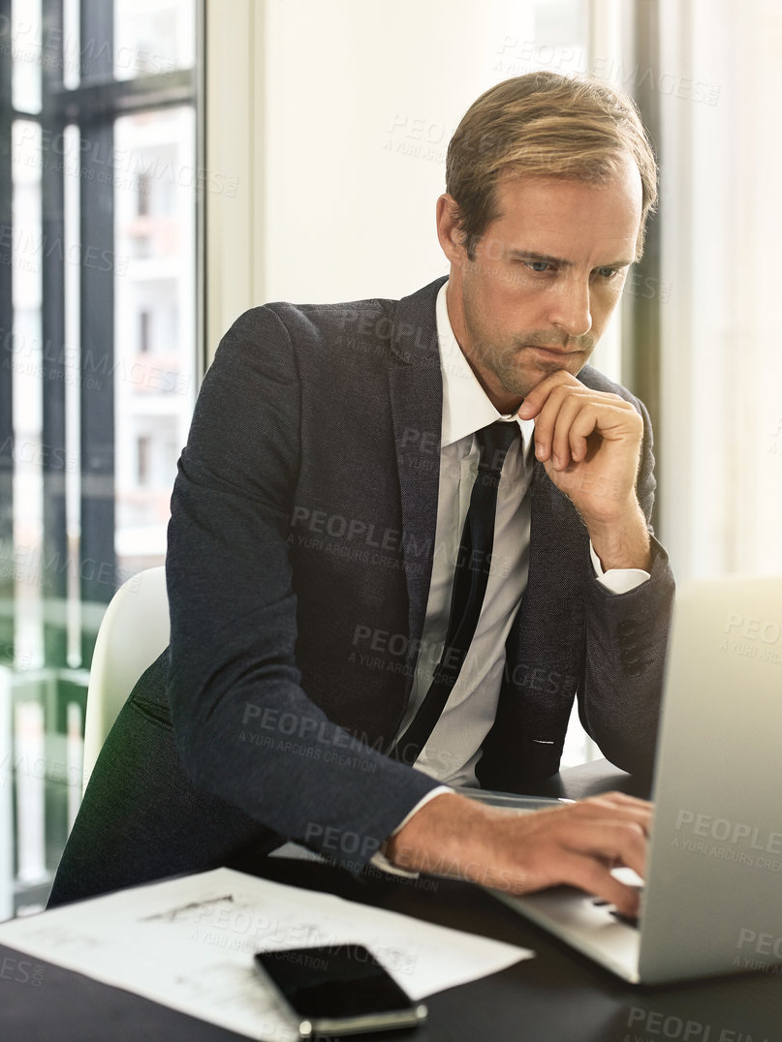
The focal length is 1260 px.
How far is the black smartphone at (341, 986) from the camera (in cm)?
71.0
